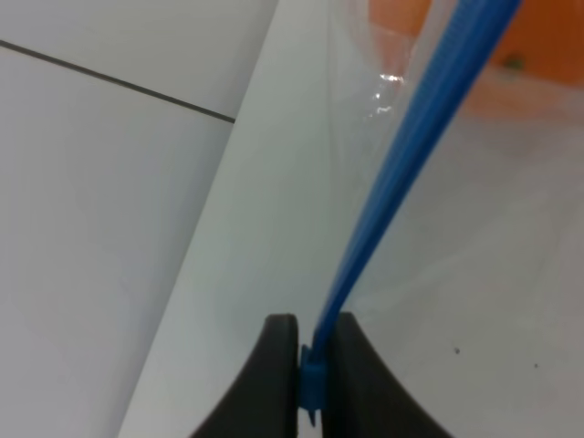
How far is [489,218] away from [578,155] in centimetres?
4.1

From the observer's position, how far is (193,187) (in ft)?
1.573

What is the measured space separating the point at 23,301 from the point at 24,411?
0.120m

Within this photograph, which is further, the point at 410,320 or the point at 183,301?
the point at 183,301

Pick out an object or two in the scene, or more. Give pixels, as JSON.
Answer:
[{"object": "blue zip strip", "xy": [402, 172]}]

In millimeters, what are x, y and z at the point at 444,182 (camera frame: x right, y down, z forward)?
(69, -15, 248)

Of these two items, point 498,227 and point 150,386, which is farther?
point 150,386

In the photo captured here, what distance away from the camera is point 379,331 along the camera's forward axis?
26.3 centimetres

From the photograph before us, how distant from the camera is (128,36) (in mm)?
424

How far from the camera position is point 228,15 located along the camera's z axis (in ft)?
1.437

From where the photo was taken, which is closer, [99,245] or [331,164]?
[331,164]

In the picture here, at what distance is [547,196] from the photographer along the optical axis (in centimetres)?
21.0

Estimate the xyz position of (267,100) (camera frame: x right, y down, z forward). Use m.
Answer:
(-0.016, -0.081, 0.394)

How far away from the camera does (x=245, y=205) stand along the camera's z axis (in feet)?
1.288

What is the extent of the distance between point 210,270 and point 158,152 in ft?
0.378

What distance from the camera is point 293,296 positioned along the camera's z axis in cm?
32.2

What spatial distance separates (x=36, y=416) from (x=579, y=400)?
49.8cm

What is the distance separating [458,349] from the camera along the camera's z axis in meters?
0.227
